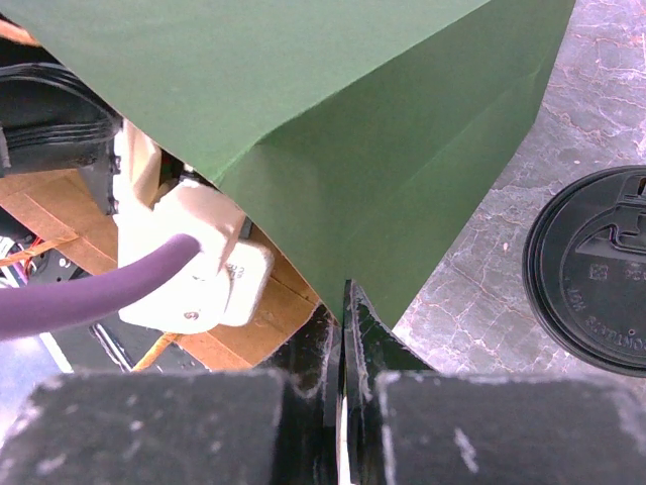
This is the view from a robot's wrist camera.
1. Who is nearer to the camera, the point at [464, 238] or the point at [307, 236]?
The point at [307, 236].
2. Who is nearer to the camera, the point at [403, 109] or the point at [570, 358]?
The point at [403, 109].
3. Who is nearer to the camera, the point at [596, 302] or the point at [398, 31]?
The point at [398, 31].
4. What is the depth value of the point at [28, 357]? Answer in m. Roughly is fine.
0.48 m.
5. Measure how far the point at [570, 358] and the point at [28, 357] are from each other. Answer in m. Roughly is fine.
0.52 m.
